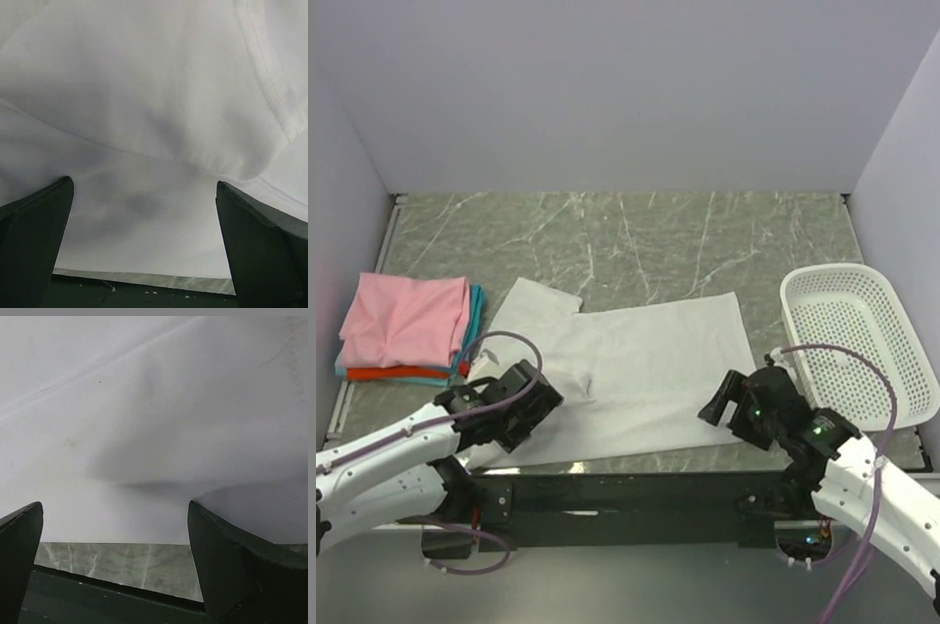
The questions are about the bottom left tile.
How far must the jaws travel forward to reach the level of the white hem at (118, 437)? 1.5 inches.
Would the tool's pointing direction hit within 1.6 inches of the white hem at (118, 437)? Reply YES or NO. YES.
